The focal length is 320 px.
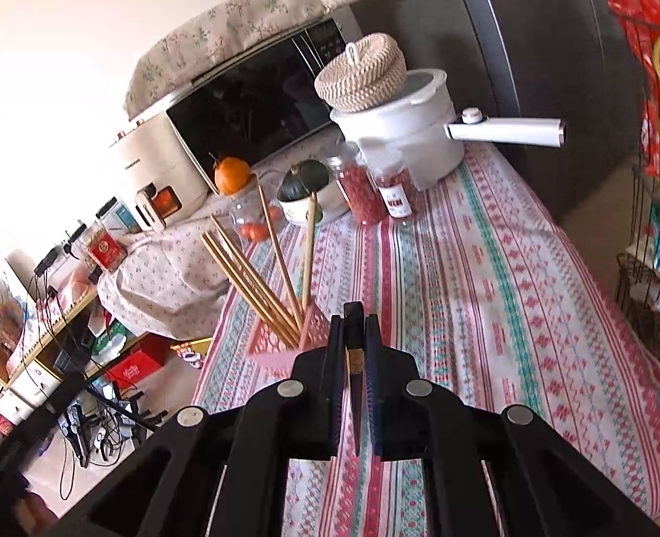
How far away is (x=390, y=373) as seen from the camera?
8.4cm

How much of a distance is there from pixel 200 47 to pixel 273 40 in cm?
16.9

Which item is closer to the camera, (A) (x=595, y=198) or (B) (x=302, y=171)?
(B) (x=302, y=171)

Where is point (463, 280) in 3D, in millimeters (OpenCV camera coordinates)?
(176, 18, 401)

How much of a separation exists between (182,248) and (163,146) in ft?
0.911

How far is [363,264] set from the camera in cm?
52.0

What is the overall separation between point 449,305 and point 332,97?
14.99 inches

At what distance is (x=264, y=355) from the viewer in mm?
330

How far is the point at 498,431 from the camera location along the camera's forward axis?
61 mm

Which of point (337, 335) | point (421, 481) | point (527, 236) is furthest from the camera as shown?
point (527, 236)

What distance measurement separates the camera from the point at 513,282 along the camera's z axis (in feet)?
1.167

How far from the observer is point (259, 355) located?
332mm

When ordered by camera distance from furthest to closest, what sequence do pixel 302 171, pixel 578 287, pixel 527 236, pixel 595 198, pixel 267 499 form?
1. pixel 595 198
2. pixel 302 171
3. pixel 527 236
4. pixel 578 287
5. pixel 267 499

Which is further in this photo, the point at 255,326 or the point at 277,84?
the point at 277,84

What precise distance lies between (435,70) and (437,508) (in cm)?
66.2

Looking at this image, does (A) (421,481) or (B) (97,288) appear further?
(B) (97,288)

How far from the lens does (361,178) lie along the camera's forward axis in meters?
0.527

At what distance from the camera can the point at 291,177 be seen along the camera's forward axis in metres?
0.638

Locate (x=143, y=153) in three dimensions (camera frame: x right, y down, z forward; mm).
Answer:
(-492, -288, 701)

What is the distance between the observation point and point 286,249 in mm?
654

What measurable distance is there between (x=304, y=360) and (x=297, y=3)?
75.5 cm

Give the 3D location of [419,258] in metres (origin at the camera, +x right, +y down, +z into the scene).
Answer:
(0.133, -0.014, 0.469)

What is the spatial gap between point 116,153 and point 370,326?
2.861 ft
